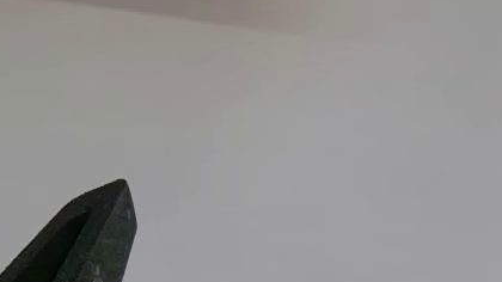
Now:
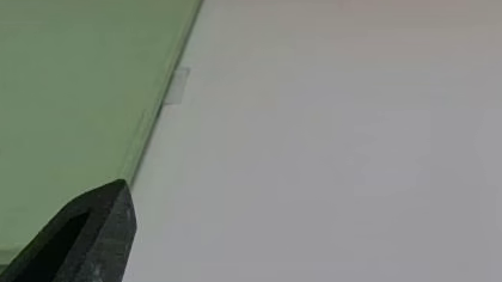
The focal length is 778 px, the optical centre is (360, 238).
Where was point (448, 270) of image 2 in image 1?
out of view
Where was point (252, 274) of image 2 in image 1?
out of view
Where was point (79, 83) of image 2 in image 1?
out of view
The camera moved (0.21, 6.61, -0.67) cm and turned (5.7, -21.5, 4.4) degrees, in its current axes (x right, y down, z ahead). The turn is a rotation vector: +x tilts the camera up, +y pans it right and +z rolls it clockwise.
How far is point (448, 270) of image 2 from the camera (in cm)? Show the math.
Match in image 1: out of view, so can't triangulate
Estimated depth ≈ 26.1 cm
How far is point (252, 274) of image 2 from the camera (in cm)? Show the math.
Match in image 1: out of view, so can't triangulate
Estimated depth ≈ 26.2 cm
